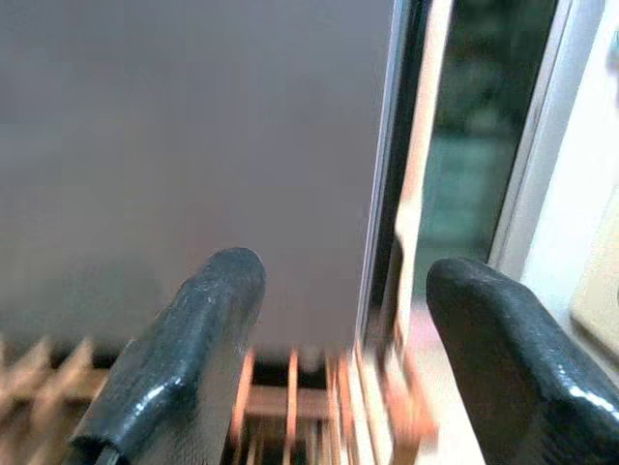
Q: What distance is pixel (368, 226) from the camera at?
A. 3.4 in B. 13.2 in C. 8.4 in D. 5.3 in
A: B.
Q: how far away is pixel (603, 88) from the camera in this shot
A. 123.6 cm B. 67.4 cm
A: A.
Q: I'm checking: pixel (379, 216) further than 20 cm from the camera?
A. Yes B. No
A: A.
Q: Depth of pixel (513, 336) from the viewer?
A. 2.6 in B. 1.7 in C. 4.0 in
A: A.
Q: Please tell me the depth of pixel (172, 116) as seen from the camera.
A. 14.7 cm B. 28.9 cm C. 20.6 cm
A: B.
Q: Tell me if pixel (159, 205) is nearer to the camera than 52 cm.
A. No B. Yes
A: B.
